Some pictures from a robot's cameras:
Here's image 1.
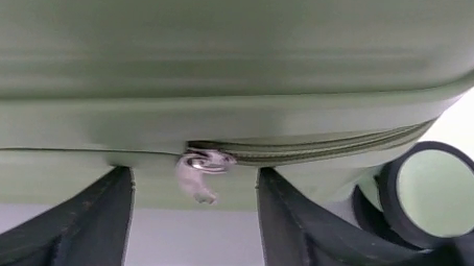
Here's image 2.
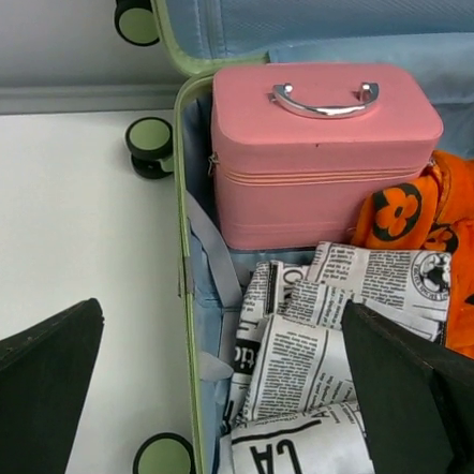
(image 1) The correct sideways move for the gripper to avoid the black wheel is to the left.
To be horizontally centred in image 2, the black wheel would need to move right.
